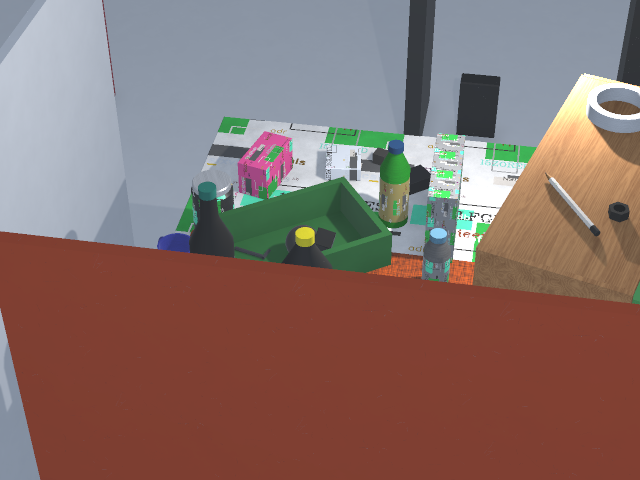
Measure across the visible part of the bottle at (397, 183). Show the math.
Physical size ≈ 5.6 cm
Opposite edges: (380, 183), (409, 184)
Size in the image = √((409 − 380)² + (184 − 183)²) = 29 px
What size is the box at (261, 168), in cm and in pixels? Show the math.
Physical size ≈ 14.7 cm
Opposite edges: (243, 192), (287, 137)
Size in the image = √((287 − 243)² + (192 − 137)²) = 70 px
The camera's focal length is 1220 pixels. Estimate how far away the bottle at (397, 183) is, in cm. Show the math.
Depth = focal length × physical size / size in the image = 1220 × 5.6 / 29 = 235.6 cm
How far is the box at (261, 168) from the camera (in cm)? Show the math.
Depth = focal length × physical size / size in the image = 1220 × 14.7 / 70 = 256.2 cm
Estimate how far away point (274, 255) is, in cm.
233.1
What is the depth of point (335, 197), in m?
2.409
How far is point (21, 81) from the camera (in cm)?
220.6
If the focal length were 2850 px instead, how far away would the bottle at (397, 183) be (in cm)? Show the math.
Depth = focal length × physical size / size in the image = 2850 × 5.6 / 29 = 550.3 cm
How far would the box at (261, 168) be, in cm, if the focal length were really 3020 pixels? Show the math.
Depth = focal length × physical size / size in the image = 3020 × 14.7 / 70 = 634.2 cm
